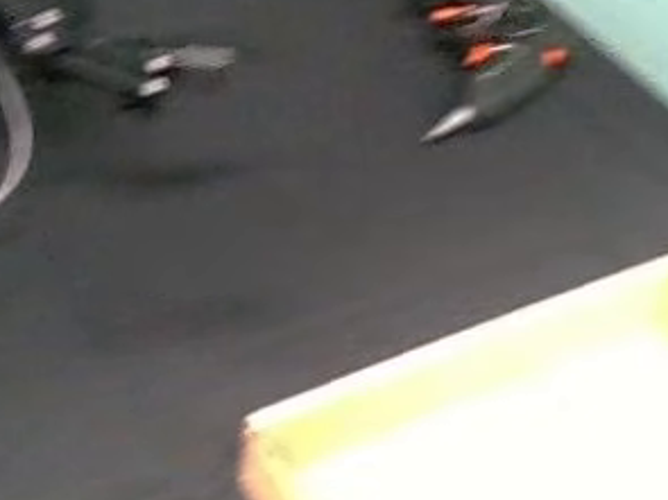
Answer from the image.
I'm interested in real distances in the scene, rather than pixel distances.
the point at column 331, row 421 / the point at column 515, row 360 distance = 0.09 metres
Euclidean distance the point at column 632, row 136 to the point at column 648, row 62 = 0.42 metres
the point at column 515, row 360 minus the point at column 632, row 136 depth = -0.14 metres
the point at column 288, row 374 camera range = 0.35 metres
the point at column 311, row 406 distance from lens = 0.30 metres
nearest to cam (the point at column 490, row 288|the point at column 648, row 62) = The point at column 490, row 288
